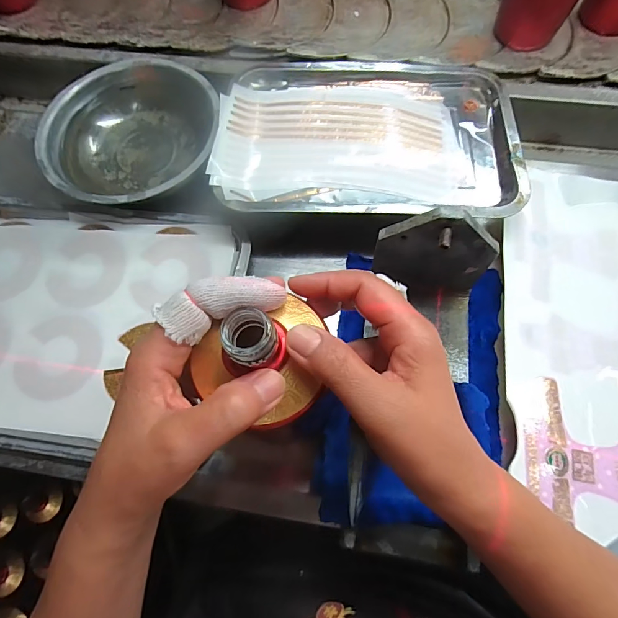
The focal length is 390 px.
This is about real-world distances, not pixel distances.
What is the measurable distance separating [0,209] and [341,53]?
0.450m

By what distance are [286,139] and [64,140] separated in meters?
0.265

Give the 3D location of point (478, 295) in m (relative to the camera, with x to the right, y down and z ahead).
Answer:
(0.168, -0.014, 0.385)

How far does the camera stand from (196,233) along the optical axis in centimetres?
42.6

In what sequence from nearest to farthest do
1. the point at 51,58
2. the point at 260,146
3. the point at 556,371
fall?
the point at 556,371 → the point at 260,146 → the point at 51,58

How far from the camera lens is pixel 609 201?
417 millimetres

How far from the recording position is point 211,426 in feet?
0.570

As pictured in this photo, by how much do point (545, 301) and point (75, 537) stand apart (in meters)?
0.404

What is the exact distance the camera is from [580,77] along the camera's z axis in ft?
1.536

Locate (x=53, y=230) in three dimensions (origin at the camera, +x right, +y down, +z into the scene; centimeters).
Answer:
(-28.7, -8.8, 43.7)

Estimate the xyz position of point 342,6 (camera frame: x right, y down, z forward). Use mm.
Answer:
(45, -412, 531)

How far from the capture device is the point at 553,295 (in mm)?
377

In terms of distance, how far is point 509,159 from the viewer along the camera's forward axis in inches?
15.50

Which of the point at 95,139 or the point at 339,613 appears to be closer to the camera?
the point at 339,613

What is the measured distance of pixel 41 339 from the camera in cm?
39.7

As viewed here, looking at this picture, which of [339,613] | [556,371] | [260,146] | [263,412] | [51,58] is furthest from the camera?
[51,58]

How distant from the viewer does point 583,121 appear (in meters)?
0.466

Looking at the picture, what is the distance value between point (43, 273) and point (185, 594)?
0.349 meters

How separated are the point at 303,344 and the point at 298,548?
27.6 cm

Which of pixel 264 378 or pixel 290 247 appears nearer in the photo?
pixel 264 378

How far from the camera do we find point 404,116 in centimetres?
42.4

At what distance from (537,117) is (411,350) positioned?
43.4 cm

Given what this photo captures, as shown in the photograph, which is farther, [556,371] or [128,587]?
[556,371]
